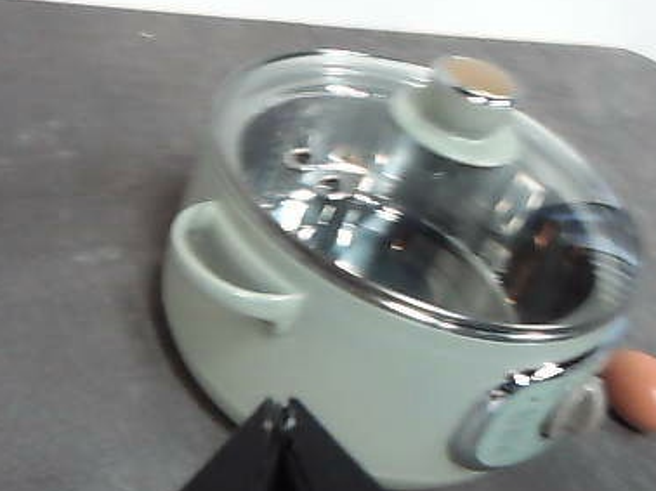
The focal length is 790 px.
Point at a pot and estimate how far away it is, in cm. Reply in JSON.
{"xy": [372, 353], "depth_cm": 34.1}
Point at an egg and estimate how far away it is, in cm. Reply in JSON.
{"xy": [649, 392], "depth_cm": 50.3}
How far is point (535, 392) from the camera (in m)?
0.358
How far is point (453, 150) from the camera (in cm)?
37.5
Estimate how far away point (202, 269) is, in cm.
33.3
